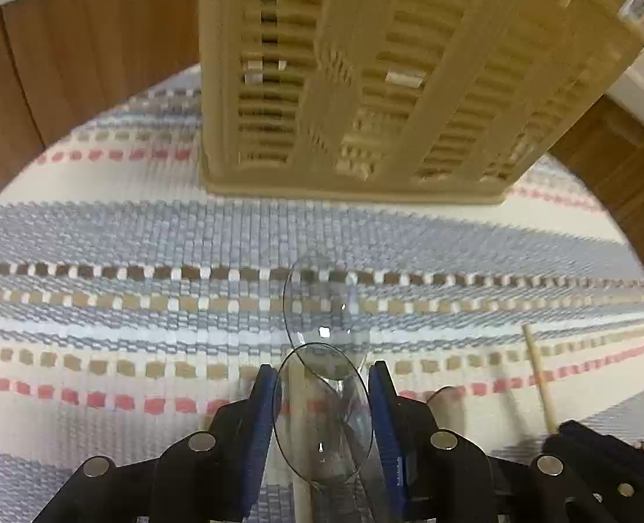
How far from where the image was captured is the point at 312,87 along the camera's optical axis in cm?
11.8

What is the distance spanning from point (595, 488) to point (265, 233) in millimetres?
181

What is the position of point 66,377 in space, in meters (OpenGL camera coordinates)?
(-0.106, -0.046, -0.114)

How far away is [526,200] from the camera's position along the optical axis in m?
0.22

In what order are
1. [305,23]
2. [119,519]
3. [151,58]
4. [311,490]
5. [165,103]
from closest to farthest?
[119,519] < [305,23] < [311,490] < [165,103] < [151,58]

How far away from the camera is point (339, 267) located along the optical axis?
0.16 meters

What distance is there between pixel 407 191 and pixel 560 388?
14.0cm

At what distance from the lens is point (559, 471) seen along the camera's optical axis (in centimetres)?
5.7

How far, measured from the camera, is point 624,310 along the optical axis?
0.649 ft

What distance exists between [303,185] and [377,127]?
0.05 meters

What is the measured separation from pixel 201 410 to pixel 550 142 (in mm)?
212

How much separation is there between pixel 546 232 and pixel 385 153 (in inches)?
5.42

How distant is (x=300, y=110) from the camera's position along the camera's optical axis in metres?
0.13

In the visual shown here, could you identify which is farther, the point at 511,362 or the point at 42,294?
the point at 511,362

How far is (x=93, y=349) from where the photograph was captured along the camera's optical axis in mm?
122

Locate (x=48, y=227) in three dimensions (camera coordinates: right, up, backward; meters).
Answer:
(-0.137, 0.020, -0.140)

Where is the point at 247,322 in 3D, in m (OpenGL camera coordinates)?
(-0.031, -0.025, -0.142)

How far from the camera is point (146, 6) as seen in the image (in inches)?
8.34

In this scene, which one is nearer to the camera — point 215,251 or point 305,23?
point 305,23

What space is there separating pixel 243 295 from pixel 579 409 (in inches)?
7.73

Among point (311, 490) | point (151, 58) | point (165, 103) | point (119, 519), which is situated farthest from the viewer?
point (151, 58)

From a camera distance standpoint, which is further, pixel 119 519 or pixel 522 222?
pixel 522 222

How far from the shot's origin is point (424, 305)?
0.16 meters
